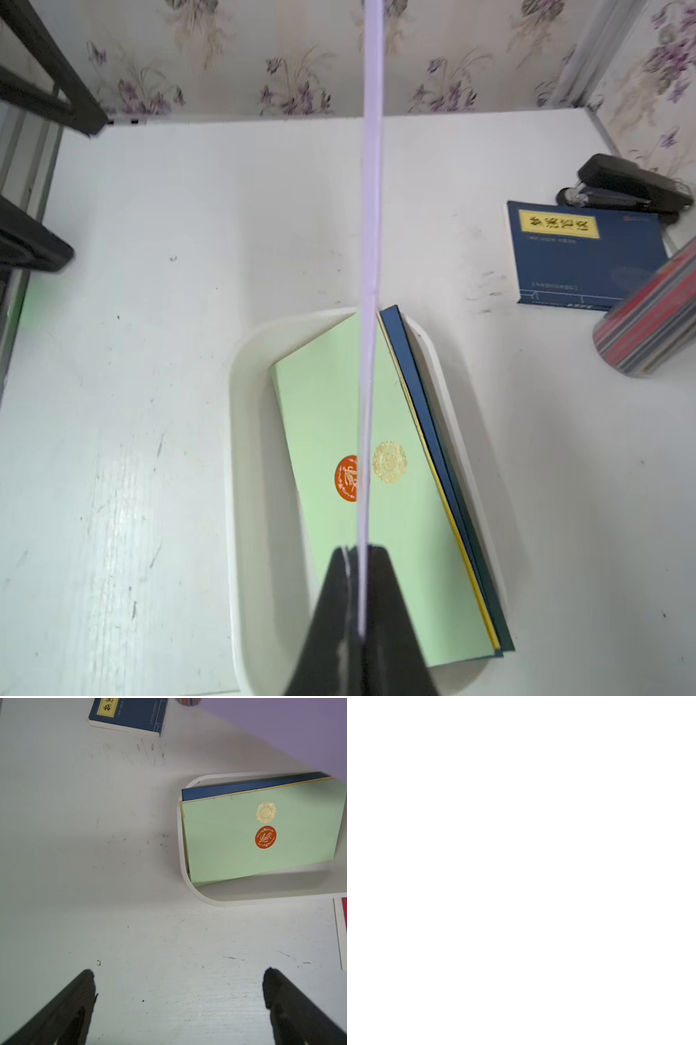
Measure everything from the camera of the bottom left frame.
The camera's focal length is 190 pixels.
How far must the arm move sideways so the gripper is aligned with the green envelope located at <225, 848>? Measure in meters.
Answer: Right by 0.054 m
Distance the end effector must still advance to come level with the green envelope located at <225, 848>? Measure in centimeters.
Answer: ~17.6 cm
